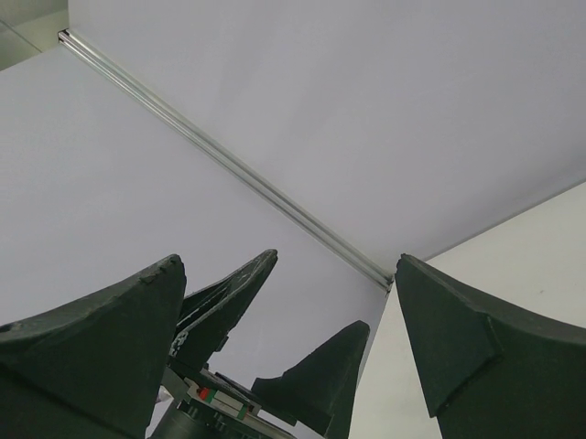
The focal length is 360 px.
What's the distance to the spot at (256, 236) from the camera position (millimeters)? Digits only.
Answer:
804
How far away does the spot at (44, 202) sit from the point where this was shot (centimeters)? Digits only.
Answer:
64.3
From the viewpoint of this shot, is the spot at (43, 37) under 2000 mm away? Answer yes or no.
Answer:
Yes
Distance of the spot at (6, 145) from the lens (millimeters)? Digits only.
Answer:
659
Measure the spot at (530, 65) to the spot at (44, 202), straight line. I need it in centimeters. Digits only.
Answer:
80.8
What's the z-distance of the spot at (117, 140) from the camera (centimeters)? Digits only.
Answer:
76.4
